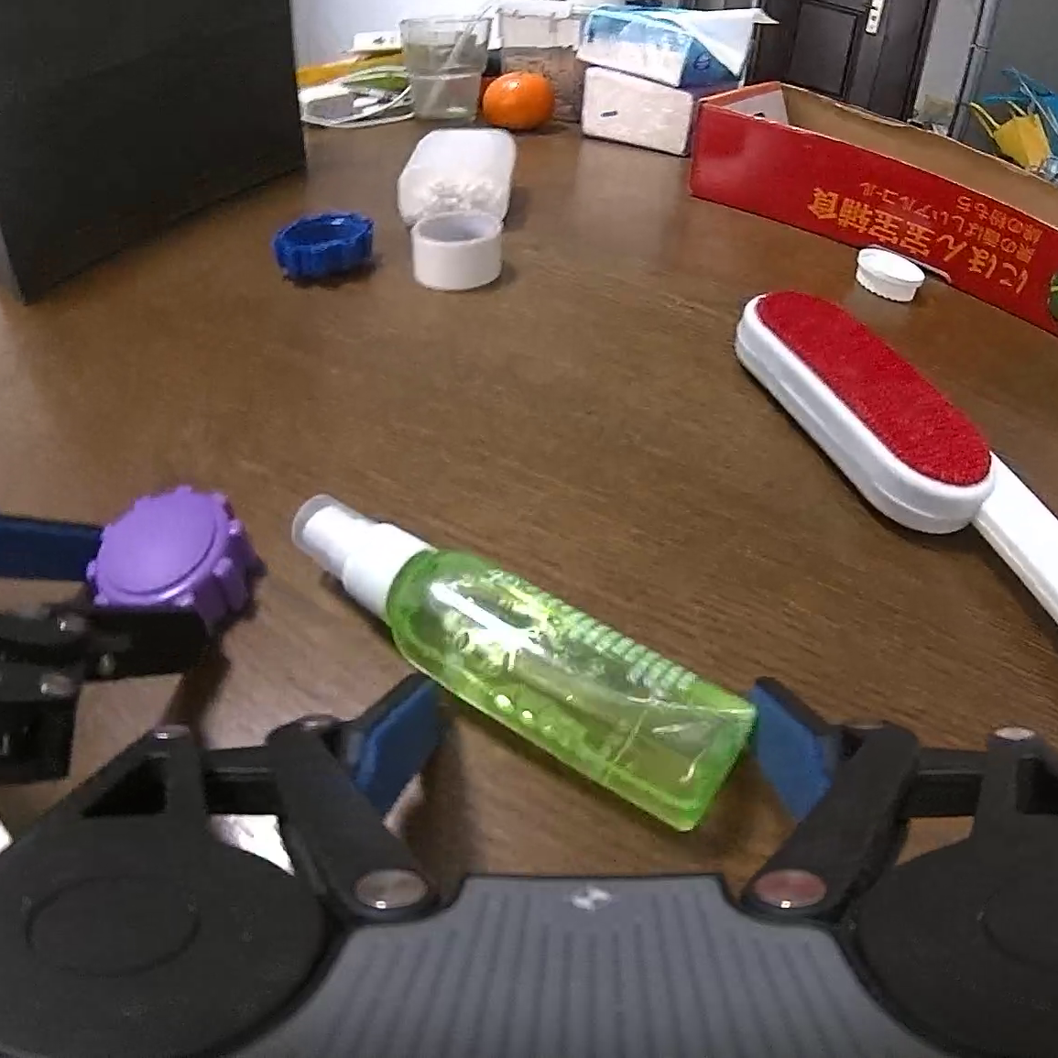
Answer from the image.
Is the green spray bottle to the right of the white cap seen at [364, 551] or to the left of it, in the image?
right
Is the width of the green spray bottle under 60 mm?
yep
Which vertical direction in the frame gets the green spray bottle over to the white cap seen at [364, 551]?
up
